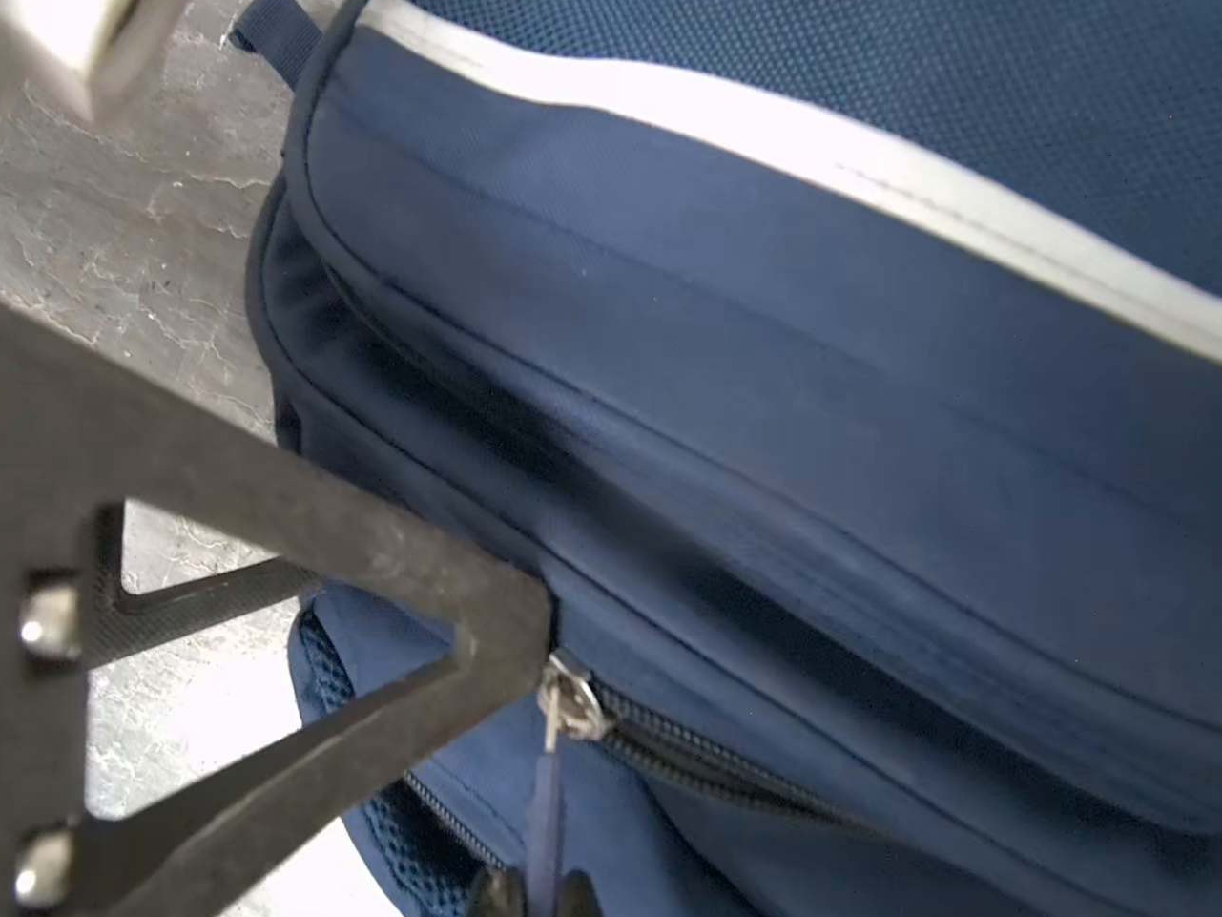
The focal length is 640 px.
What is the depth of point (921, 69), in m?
0.11
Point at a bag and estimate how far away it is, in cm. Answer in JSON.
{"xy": [867, 307], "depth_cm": 10.1}
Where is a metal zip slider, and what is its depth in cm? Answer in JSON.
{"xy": [568, 697], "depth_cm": 12.3}
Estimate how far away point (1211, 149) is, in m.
0.10
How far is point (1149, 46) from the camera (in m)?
0.10
